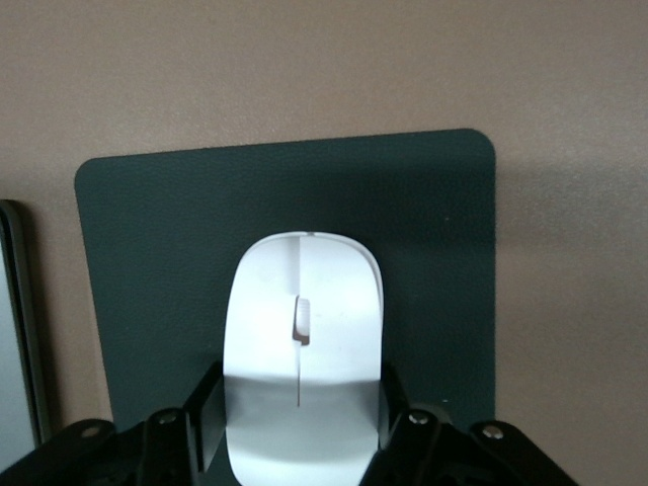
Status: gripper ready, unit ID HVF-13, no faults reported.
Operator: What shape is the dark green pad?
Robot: It is roughly rectangular with rounded corners.
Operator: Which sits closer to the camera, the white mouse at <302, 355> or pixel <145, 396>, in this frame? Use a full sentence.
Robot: Of the white mouse at <302, 355> and pixel <145, 396>, the one in front from the camera's view is the white mouse at <302, 355>.
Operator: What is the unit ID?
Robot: The unit ID is HVF-13.
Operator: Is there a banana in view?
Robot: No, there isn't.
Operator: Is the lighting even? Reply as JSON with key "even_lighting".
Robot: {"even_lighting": false}
